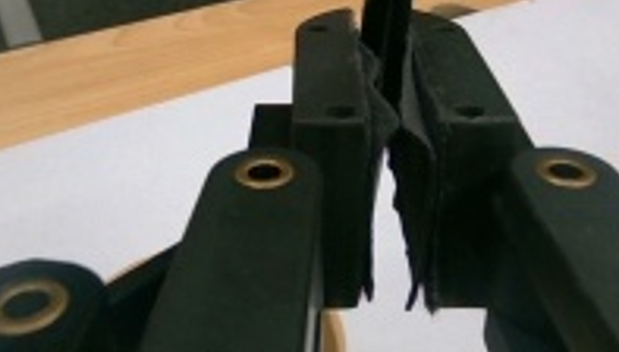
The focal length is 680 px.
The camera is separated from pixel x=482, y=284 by 0.090 m.
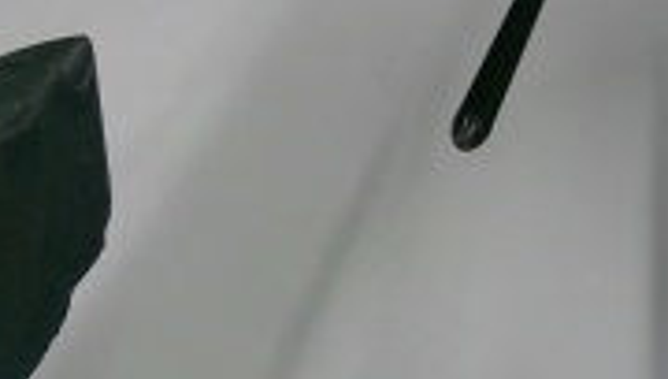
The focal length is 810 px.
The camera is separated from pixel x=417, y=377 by 0.227 m.
